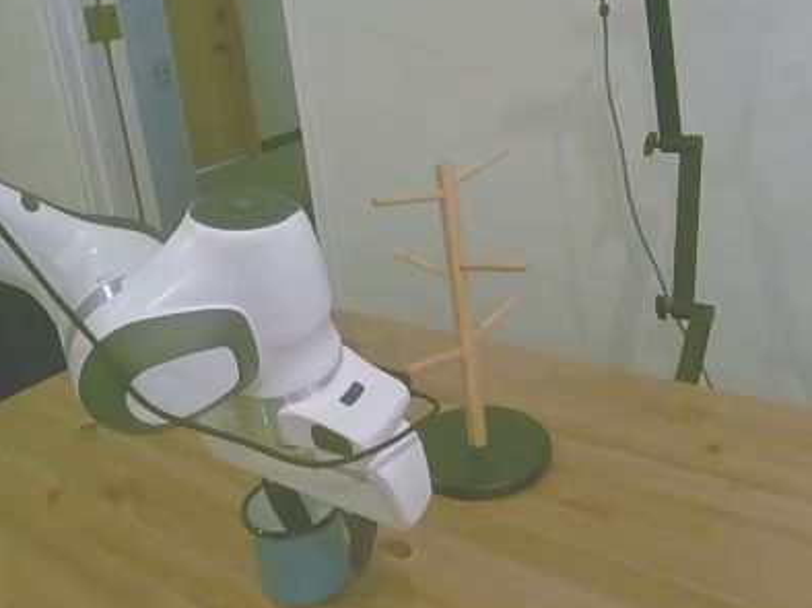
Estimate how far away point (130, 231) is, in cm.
59.2
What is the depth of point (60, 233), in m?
0.56
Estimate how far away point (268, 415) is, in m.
0.56
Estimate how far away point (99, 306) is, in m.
0.50
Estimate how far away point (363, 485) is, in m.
0.58
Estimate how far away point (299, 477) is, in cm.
61.9
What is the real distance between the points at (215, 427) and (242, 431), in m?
0.03
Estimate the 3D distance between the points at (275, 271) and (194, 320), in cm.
5.8
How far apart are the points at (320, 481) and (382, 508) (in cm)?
5.4
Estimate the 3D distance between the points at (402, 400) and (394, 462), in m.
0.04
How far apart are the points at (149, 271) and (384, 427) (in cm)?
18.9
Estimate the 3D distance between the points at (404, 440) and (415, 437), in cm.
1.1
